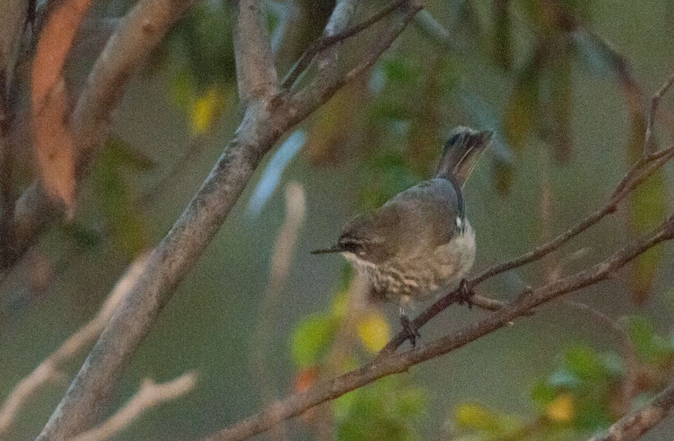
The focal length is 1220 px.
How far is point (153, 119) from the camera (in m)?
0.650
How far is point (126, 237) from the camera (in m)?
0.499
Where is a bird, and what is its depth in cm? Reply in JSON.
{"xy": [419, 233], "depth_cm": 53.4}
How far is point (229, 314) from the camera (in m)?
0.696
